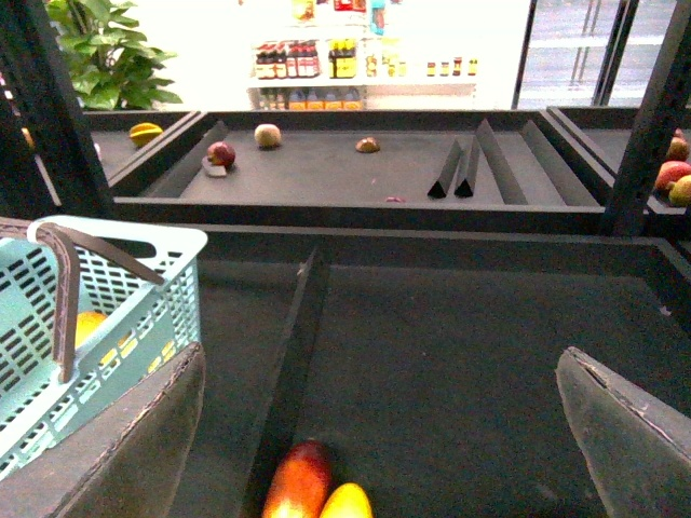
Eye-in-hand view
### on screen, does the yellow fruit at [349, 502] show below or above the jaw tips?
In the photo, the yellow fruit at [349, 502] is below the jaw tips.

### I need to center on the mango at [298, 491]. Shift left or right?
Going by the photo, left.

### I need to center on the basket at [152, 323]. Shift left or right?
Going by the photo, left.

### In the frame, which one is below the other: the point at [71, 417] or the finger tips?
In the frame, the point at [71, 417] is below the finger tips.

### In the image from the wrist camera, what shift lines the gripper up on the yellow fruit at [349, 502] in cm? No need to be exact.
About 1cm left and 35cm down.

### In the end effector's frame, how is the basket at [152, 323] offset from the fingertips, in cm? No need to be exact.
You'd move 22cm left, 21cm down and 29cm forward.

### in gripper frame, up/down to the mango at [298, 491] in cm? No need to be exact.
34cm down.

